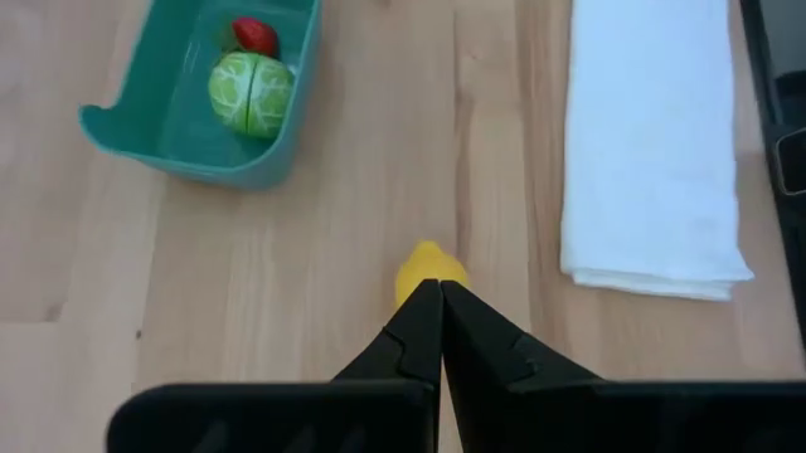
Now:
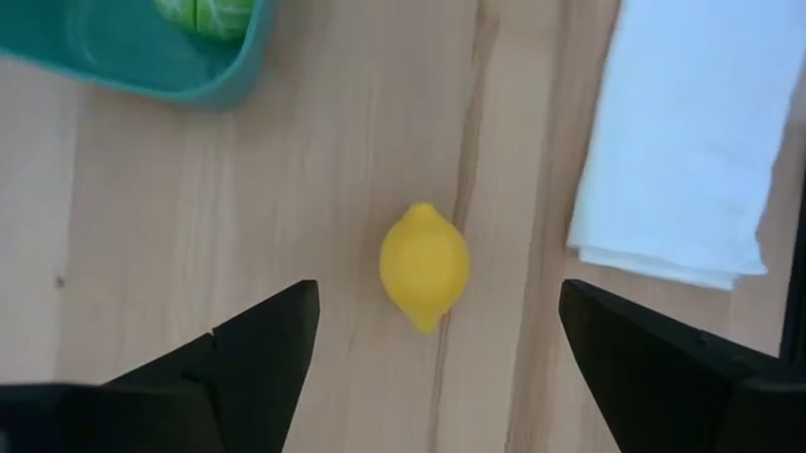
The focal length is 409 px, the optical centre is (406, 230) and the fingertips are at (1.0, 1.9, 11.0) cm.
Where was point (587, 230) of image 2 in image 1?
[575, 253]
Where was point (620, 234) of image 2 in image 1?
[606, 256]
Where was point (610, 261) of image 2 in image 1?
[603, 281]
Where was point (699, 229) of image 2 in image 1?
[680, 245]
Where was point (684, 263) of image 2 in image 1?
[675, 277]
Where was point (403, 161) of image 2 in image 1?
[410, 216]
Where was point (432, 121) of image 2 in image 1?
[430, 182]
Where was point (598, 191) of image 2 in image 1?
[579, 221]
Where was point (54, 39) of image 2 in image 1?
[147, 142]
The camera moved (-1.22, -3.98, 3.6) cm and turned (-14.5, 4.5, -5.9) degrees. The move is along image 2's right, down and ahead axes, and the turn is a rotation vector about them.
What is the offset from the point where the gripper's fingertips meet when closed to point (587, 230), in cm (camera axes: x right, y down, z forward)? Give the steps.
In image 1: (575, 253)
Lens distortion: small
Without the rotation = (575, 253) rotated by (14.5, -4.5, 5.9) degrees = (542, 165)
Shift in y = 165 - 230 = -65 px
Pixels from centre = 165 - 230 = -65 px
Depth = (focal length * move down - pixels from centre * move ahead) / shift = (409 * (-3.98) - (-65) * 3.6) / (-65) = (-1627.82 - (-234)) / (-65) = -1393.82 / (-65) = 21.4 cm
Right of the camera = (x - centre x) * depth / focal length = (587 - 406) * 21.4 / 409 = 9.5 cm
Down from the camera = (y - centre y) * depth / focal length = (230 - 230) * 21.4 / 409 = 0.0 cm
Offset = (right, down, depth) - fingertips = (9.5, 0.0, 21.4) - (1.0, 1.9, 11.0) = (8.5, -1.9, 10.4) cm
Would the fingertips close on that exact spot? no
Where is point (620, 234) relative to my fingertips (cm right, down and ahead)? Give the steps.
In image 1: (606, 256)
Lens distortion: small
Without the rotation = (606, 256) rotated by (14.5, -4.5, 5.9) degrees = (571, 171)
Shift in y = 171 - 234 = -63 px
Pixels from centre = 171 - 230 = -59 px
Depth = (focal length * move down - pixels from centre * move ahead) / shift = (409 * (-3.98) - (-59) * 3.6) / (-63) = (-1627.82 - (-212.4)) / (-63) = -1415.42 / (-63) = 22.5 cm
Right of the camera = (x - centre x) * depth / focal length = (620 - 406) * 22.5 / 409 = 11.8 cm
Down from the camera = (y - centre y) * depth / focal length = (234 - 230) * 22.5 / 409 = 0.2 cm
Offset = (right, down, depth) - fingertips = (11.8, 0.2, 22.5) - (1.0, 1.9, 11.0) = (10.8, -1.7, 11.5) cm
Would the fingertips close on that exact spot? no
